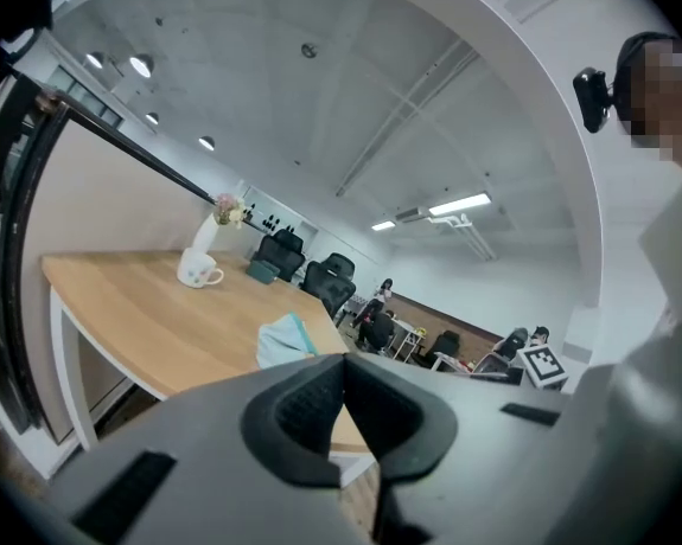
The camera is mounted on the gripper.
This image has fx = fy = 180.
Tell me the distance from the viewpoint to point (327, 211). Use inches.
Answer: 218.5 inches
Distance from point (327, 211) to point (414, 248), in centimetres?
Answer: 297.0 centimetres
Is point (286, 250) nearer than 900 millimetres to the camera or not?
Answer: no
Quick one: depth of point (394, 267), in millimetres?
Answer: 5748 millimetres
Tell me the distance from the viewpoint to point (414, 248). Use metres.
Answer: 5.259 metres
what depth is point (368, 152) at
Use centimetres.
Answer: 326.4 centimetres
